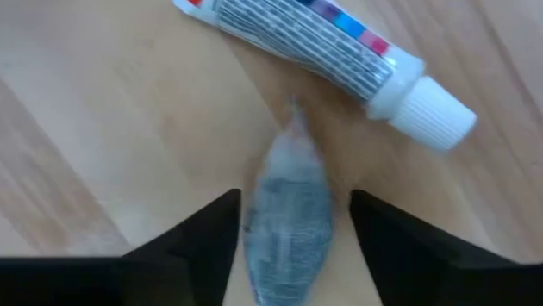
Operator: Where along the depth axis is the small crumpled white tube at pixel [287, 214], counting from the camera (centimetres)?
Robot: 9.5 cm
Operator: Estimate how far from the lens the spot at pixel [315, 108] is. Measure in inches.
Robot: 4.0 in
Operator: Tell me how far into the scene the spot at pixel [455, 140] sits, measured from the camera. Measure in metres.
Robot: 0.075 m
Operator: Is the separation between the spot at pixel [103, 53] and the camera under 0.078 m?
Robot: no
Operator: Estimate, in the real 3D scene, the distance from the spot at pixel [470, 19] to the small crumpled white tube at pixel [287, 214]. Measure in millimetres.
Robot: 86 mm
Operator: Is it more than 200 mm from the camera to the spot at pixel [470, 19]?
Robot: no
